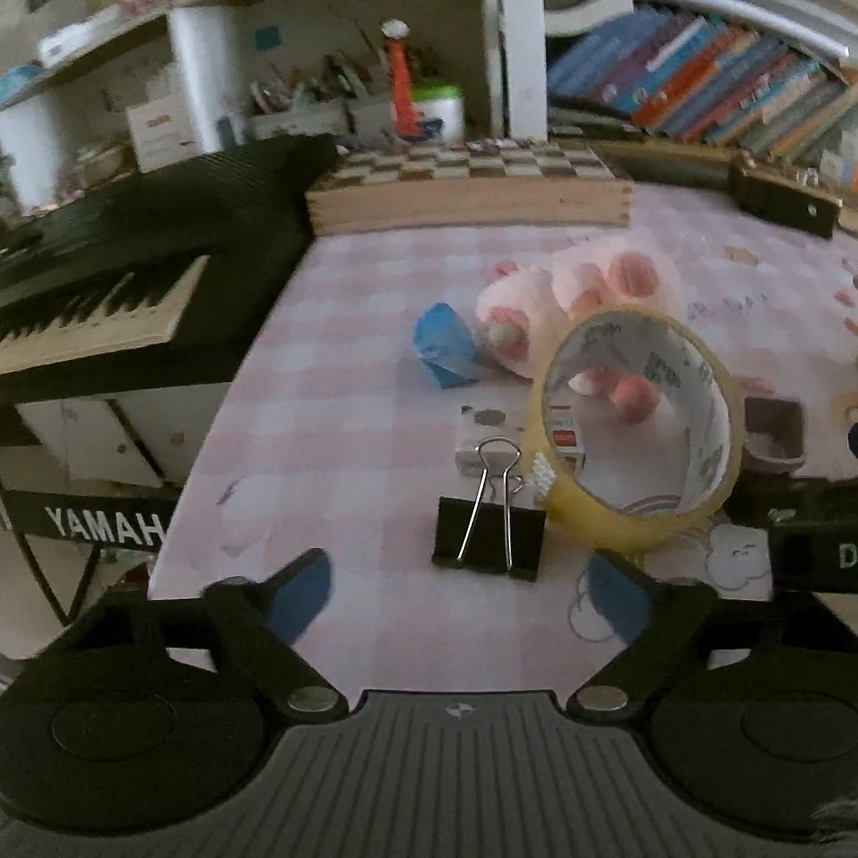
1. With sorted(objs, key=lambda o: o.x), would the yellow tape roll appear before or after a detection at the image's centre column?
after
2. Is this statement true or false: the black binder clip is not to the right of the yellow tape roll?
true
